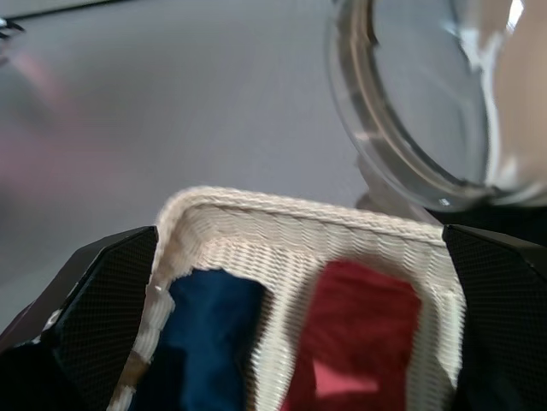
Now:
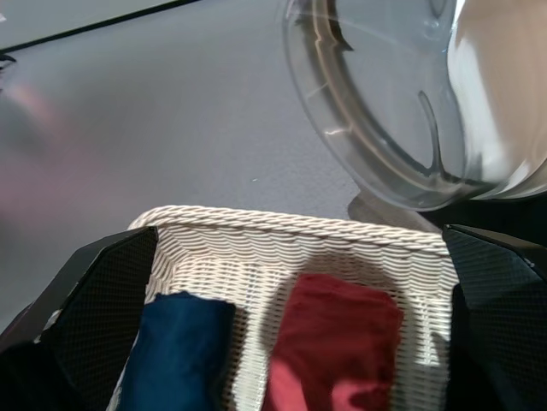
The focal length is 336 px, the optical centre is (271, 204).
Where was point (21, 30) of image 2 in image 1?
out of view
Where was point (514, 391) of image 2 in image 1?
on the gripper
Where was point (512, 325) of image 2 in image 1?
on the gripper
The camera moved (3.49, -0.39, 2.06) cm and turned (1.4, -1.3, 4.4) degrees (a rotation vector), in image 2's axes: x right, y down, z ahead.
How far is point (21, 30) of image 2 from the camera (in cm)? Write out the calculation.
In image 1: out of view, so can't triangulate
Estimated depth ≈ 203.6 cm
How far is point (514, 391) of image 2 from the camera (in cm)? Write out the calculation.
In image 1: it moves with the camera, so can't triangulate
Estimated depth ≈ 7.9 cm
